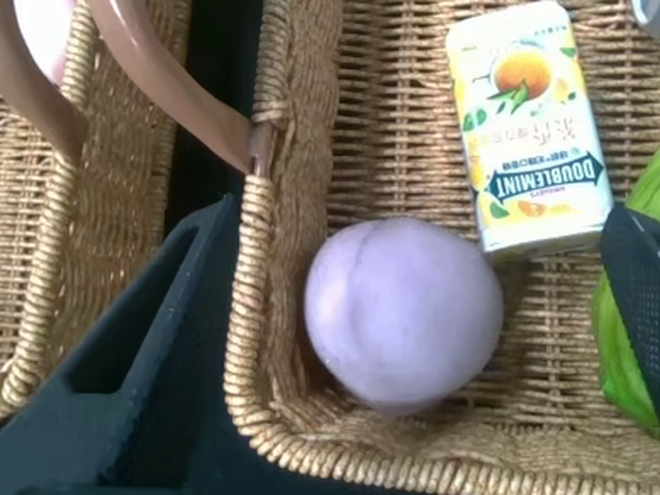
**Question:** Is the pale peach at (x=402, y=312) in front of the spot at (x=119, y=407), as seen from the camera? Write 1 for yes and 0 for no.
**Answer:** 0

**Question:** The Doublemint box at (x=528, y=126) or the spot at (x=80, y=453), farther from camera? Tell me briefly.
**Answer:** That's the Doublemint box at (x=528, y=126).

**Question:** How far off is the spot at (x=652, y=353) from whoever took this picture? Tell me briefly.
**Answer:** Approximately 100 mm.

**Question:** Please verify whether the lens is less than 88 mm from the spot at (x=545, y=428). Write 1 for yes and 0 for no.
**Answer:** 0

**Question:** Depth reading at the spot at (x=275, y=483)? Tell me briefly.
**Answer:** The depth is 225 mm.

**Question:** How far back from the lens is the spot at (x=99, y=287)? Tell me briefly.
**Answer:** The camera is 213 mm from the spot at (x=99, y=287).

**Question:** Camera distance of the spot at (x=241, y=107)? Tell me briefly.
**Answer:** That's 257 mm.

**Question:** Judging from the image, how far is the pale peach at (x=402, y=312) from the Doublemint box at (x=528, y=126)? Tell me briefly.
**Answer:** About 72 mm.

